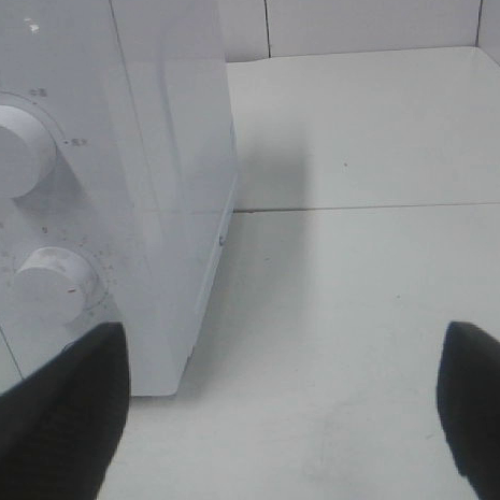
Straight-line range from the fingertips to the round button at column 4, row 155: 17 centimetres.
